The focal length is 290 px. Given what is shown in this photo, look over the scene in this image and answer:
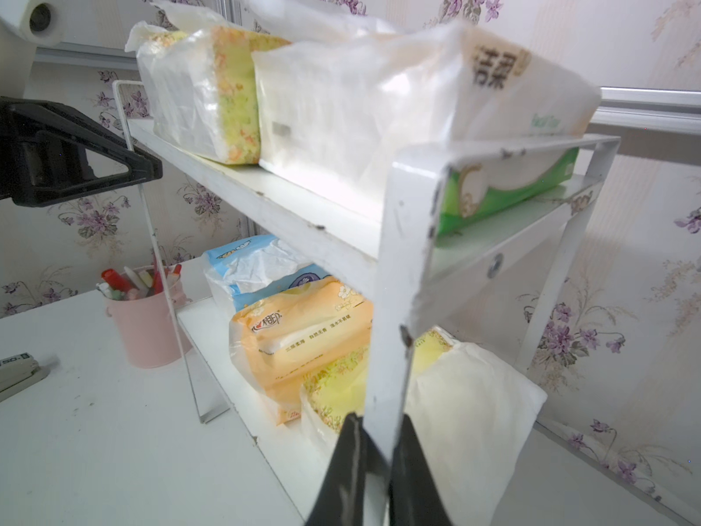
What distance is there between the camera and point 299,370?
215mm

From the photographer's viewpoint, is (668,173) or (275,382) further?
(668,173)

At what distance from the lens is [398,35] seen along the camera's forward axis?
0.072m

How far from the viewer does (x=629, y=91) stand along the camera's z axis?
247 millimetres

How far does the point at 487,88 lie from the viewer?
0.069 m

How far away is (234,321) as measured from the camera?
261mm

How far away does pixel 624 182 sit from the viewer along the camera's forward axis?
295 mm

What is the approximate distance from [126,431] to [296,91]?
1.505ft

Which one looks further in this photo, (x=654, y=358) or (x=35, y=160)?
(x=654, y=358)

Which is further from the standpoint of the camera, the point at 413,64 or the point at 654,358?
the point at 654,358

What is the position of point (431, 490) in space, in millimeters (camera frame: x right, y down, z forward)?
(19, 48, 66)

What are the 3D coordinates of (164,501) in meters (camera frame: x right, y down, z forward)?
(-0.193, 0.233, 0.326)

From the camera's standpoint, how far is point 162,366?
0.484 metres

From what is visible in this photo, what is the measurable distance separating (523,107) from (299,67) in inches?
2.82

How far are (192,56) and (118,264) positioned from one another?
0.751 metres

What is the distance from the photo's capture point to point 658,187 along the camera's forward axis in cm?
27.8

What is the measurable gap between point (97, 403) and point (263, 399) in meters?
0.331

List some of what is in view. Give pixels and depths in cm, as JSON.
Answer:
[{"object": "orange pack", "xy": [303, 337], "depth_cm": 24.8}, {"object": "white pack", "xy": [358, 113], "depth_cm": 8.4}, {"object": "pen cup", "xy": [147, 328], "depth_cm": 44.4}]
